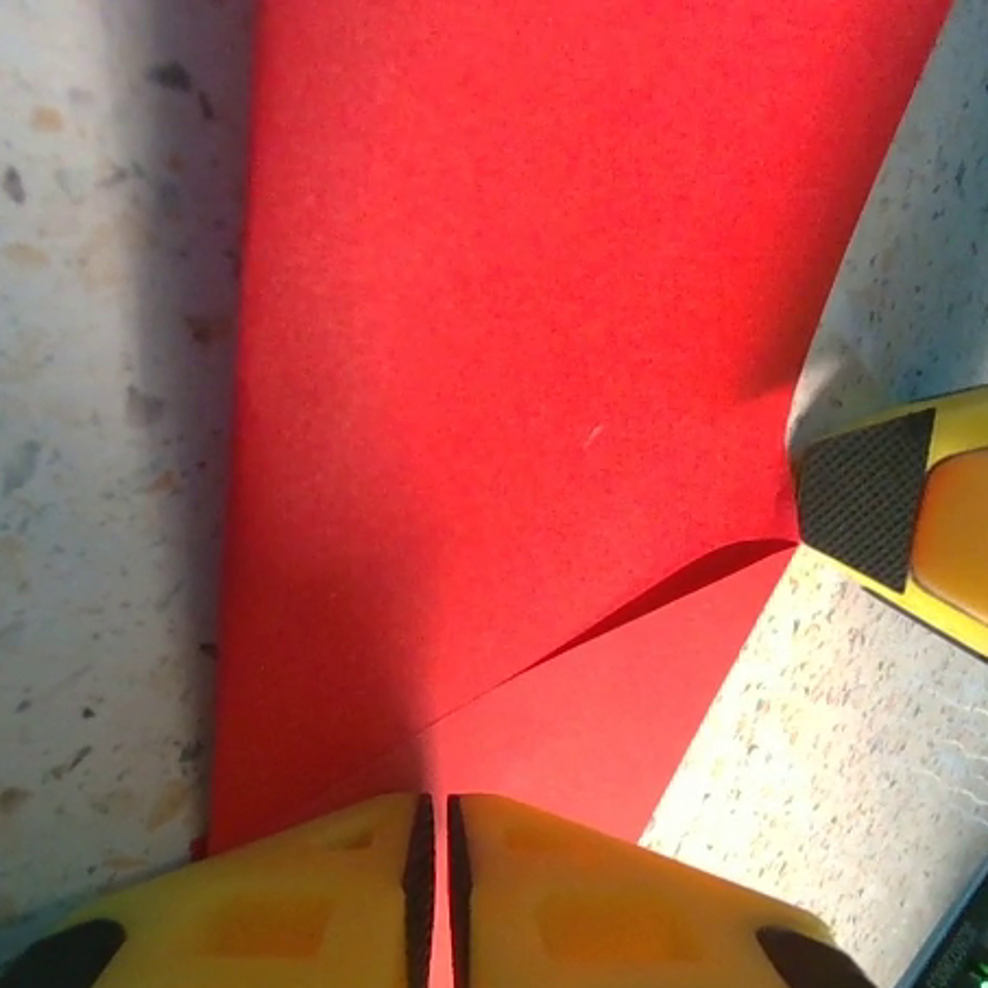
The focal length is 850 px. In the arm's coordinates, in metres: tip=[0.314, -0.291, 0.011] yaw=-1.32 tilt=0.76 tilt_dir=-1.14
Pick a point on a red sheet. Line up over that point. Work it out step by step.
Red sheet: pixel (548, 230)
Going straight down, the gripper lands at: (420, 822)
Gap right in the image: about 0.015 m
Gap up in the image: about 0.062 m
Image right, in the arm's axes = (cos(yaw), sin(yaw)) = (cos(-1.32), sin(-1.32)) = (0.248, -0.969)
Image up, in the arm's axes = (-sin(yaw), cos(yaw)) = (0.969, 0.248)
Move = gap right * image right + gap up * image up = 0.015 * (0.248, -0.969) + 0.062 * (0.969, 0.248) = (0.064, 0.001) m
Goal = tip + move = (0.314, -0.291) + (0.064, 0.001) = (0.378, -0.290) m
Distance to move = sqrt(0.064^2 + 0.001^2) = 0.064 m
Lined up to begin with (within 0.02 m)? 0.064 >= 0.02, so no
